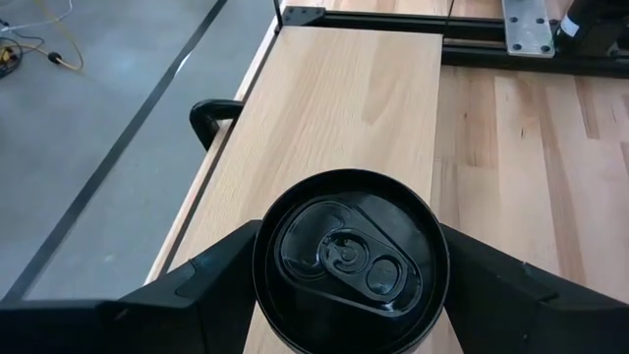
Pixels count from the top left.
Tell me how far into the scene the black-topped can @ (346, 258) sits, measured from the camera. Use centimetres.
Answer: Close to 8.8 centimetres.
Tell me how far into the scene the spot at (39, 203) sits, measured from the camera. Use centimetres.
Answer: Close to 140.3 centimetres.
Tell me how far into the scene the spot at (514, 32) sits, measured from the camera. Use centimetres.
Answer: Close to 39.0 centimetres.
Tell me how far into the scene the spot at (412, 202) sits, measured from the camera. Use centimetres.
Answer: Close to 9.4 centimetres.
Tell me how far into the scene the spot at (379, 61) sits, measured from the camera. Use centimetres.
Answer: Close to 35.6 centimetres.
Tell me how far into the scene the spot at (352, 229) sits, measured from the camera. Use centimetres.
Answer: Close to 9.1 centimetres.
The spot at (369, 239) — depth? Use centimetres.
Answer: 9.0 centimetres, roughly.
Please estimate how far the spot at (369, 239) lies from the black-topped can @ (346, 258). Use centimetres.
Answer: About 0.8 centimetres.
